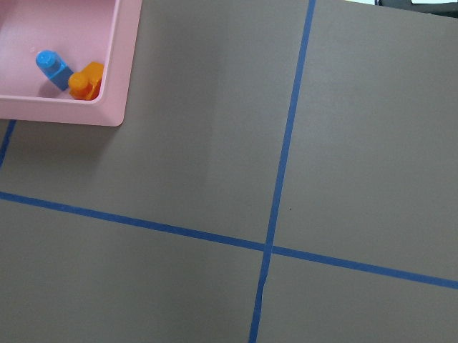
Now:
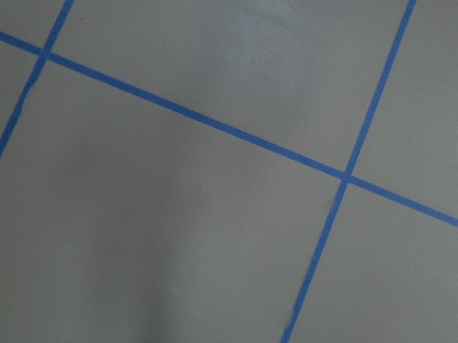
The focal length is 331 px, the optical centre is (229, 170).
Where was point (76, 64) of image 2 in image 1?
[297, 253]
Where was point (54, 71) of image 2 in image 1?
[281, 264]
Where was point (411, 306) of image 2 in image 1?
out of view
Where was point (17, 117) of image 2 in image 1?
[260, 314]
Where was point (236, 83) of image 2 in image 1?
[441, 237]
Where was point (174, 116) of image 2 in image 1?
[396, 283]
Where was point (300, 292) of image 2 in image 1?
out of view
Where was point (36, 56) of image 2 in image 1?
[263, 253]
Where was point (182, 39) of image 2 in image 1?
[382, 208]
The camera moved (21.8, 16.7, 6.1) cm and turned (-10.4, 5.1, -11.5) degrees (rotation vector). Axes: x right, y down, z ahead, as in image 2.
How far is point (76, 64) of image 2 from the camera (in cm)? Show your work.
Match in image 1: (297, 253)
Lens distortion: small
Without the rotation = (297, 253) rotated by (10.4, -5.1, 11.5) degrees = (254, 199)
Disparity in x = 254 - 76 = 178 px
Pixels from centre = 254 - 229 = 25 px
Depth = (focal length * move right - pixels from centre * move ahead) / disparity = (331 * 21.8 - 25 * 6.1) / 178 = (7215.8 - 152.5) / 178 = 7063.3 / 178 = 39.7 cm
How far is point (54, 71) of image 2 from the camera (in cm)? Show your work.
Match in image 1: (281, 264)
Lens distortion: small
Without the rotation = (281, 264) rotated by (10.4, -5.1, 11.5) degrees = (237, 207)
Disparity in x = 237 - 54 = 183 px
Pixels from centre = 237 - 229 = 8 px
Depth = (focal length * move right - pixels from centre * move ahead) / disparity = (331 * 21.8 - 8 * 6.1) / 183 = (7215.8 - 48.8) / 183 = 7167 / 183 = 39.2 cm
